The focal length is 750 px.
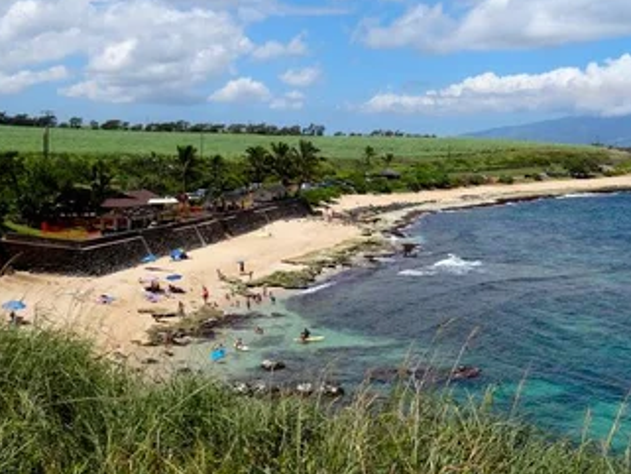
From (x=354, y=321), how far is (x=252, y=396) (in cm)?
2415

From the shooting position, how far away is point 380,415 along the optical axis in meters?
7.84

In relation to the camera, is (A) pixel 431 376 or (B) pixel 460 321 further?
(B) pixel 460 321

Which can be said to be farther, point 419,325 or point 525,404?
point 419,325

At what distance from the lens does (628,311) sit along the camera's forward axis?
34.3 meters

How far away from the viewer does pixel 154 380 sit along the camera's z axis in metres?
9.89

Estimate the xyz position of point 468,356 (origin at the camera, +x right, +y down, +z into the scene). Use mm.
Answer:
(5770, 4515, 27709)

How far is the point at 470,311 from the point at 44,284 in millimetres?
20073

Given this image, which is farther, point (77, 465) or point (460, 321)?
point (460, 321)

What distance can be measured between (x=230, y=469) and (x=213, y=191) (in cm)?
5667

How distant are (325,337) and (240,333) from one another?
3.66 metres

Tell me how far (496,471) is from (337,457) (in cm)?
158

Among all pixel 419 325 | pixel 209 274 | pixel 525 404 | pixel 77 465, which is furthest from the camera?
pixel 209 274

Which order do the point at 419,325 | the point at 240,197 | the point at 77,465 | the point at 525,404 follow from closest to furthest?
the point at 77,465, the point at 525,404, the point at 419,325, the point at 240,197

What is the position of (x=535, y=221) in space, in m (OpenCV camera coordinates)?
(21.59, -1.52, 71.76)

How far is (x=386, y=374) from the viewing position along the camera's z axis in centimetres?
2533

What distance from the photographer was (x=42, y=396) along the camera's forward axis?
28.9ft

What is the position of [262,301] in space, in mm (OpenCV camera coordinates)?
(-2579, 3245, 37725)

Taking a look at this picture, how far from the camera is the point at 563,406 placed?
72.2ft

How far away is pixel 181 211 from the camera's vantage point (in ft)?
182

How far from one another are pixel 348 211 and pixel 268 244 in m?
22.6

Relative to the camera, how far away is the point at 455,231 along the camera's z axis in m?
65.3

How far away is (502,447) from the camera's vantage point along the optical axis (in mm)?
7406
